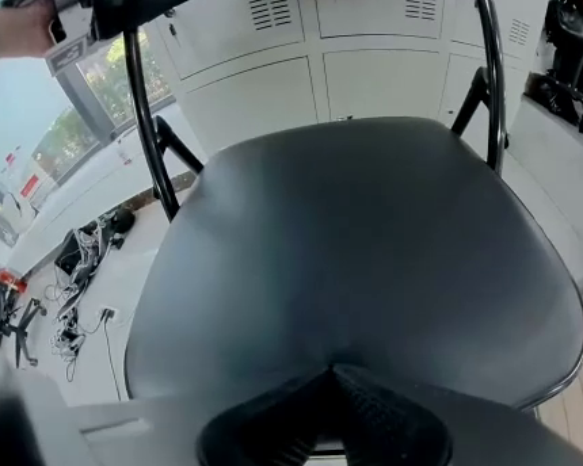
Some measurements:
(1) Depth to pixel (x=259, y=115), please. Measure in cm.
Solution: 45.5 cm.
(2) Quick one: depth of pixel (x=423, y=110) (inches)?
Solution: 16.7 in.
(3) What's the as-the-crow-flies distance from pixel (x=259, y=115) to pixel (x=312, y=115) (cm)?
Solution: 12.0 cm.
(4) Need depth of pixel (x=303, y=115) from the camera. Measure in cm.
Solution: 45.9 cm.
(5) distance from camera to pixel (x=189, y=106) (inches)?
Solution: 16.6 in.
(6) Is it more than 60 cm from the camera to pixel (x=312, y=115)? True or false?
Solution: False.
